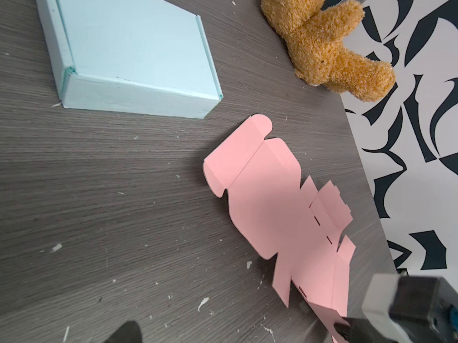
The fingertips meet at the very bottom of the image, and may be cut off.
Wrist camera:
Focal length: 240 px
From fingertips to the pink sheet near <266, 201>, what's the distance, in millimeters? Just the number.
252
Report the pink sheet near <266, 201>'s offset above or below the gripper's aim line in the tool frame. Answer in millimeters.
down: 68
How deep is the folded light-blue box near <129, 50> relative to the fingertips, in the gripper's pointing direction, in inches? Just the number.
7.2
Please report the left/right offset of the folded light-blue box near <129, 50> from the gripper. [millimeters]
left: 97
